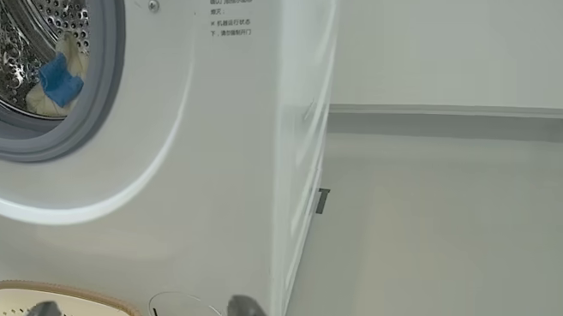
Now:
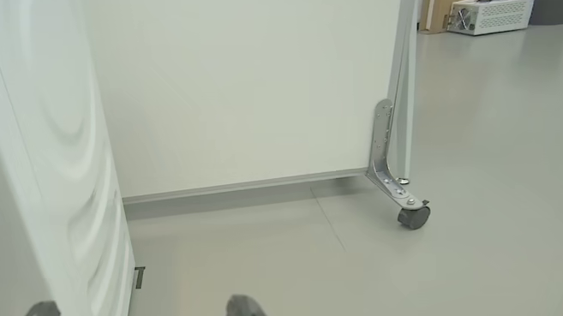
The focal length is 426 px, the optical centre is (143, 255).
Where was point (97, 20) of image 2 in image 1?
out of view
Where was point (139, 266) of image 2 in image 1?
[323, 188]
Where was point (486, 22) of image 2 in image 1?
out of view
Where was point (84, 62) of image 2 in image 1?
out of view
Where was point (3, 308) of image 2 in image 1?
[214, 209]
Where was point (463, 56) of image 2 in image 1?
out of view
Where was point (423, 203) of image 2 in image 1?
out of view
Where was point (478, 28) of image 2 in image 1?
out of view
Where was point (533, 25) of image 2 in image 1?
out of view
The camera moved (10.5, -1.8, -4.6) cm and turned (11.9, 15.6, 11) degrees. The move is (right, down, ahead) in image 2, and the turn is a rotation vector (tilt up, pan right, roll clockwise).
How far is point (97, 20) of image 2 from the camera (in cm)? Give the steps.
In image 1: out of view, so can't triangulate
Depth ≈ 86.9 cm
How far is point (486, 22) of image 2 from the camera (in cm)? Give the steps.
In image 1: out of view, so can't triangulate
Depth ≈ 220.2 cm
